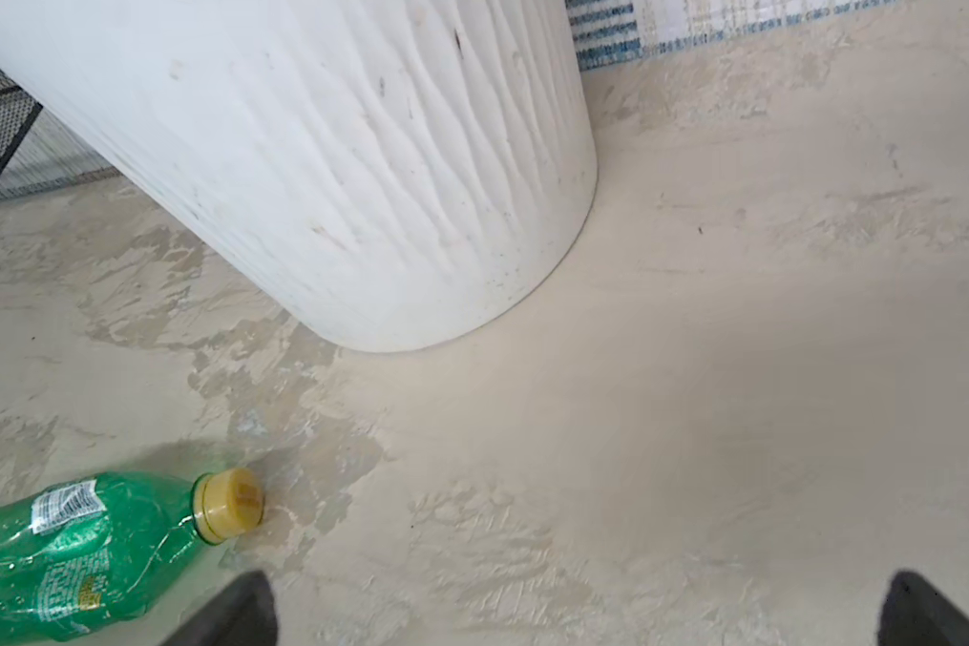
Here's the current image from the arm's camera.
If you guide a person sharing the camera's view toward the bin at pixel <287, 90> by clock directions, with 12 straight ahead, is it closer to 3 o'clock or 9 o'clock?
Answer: 9 o'clock.
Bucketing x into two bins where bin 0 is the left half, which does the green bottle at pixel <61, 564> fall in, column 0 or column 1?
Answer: Column 0.
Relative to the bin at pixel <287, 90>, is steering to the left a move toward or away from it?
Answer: Toward.
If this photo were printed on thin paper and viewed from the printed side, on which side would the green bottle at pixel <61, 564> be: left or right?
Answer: Left.
